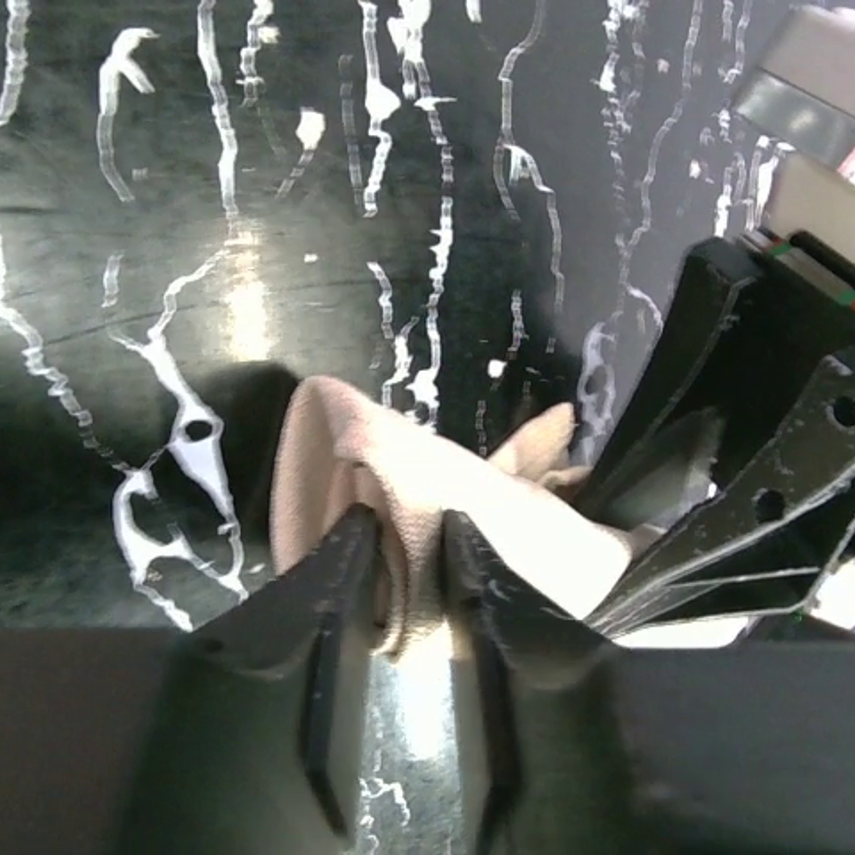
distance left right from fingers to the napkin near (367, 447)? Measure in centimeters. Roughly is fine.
About 1 cm left, I think.
